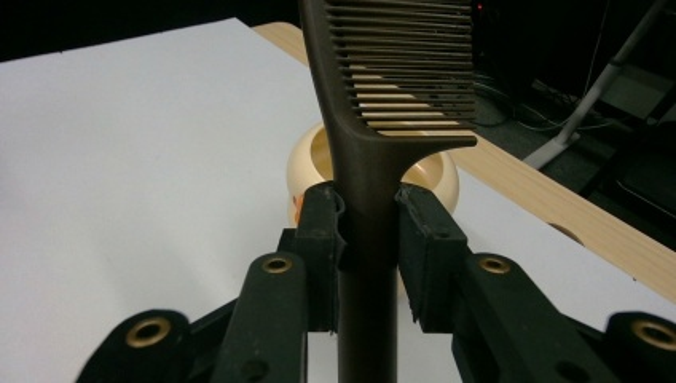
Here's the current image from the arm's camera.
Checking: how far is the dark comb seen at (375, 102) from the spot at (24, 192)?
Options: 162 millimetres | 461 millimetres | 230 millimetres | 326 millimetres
326 millimetres
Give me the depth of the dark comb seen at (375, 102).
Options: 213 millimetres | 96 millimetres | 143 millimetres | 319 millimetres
96 millimetres
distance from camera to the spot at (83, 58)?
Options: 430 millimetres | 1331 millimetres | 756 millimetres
430 millimetres
